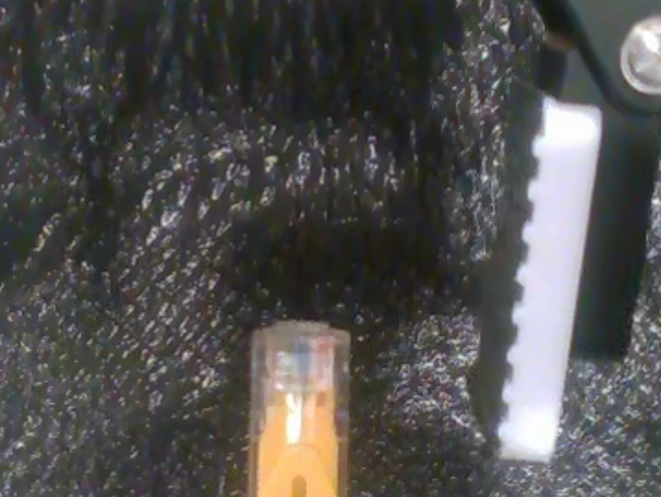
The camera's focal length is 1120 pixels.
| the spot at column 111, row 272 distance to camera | 40 cm |
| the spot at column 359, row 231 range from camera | 40 cm |
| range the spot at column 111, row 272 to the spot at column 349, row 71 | 11 cm |
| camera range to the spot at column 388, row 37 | 41 cm |
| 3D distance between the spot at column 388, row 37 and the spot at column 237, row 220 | 8 cm |
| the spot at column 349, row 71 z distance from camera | 40 cm |
